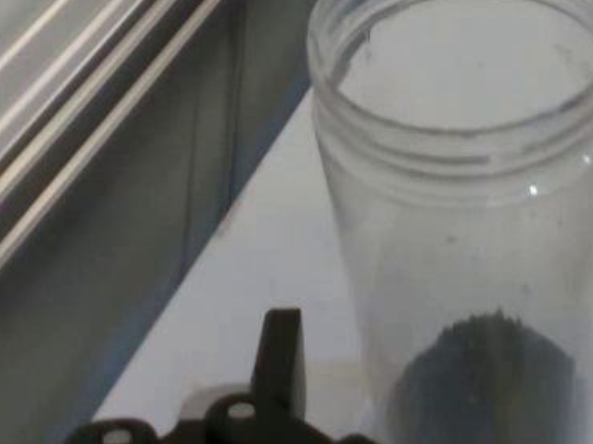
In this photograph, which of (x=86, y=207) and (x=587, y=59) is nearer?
(x=587, y=59)

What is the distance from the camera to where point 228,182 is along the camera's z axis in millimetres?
852

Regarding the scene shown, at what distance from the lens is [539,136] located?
16.4 centimetres

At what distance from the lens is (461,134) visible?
0.163 m

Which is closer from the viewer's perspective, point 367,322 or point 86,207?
point 367,322

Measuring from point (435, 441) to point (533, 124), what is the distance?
0.387 ft

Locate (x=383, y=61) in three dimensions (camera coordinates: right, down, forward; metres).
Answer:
(0.018, -0.033, 0.197)

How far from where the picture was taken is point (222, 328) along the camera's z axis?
0.373 meters

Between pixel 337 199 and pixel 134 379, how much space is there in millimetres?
197

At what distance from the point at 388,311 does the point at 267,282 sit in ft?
0.574

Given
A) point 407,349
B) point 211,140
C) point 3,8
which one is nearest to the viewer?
point 407,349

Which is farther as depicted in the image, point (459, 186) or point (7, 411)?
point (7, 411)

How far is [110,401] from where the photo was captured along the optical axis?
1.188 ft

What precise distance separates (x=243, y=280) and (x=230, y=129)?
451 mm

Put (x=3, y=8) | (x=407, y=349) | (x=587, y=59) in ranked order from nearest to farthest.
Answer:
(x=587, y=59), (x=407, y=349), (x=3, y=8)

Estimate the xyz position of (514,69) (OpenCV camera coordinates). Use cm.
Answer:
(4.7, -3.3, 20.7)

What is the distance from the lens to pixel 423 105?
208mm

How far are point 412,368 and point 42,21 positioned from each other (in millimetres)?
372

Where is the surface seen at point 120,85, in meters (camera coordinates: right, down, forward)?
(-0.095, -0.074, 0.523)

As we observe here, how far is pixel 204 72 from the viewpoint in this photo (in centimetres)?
75.6

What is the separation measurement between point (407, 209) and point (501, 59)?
0.168ft

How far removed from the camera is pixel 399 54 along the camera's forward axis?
19.9 cm

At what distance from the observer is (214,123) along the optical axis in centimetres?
79.5
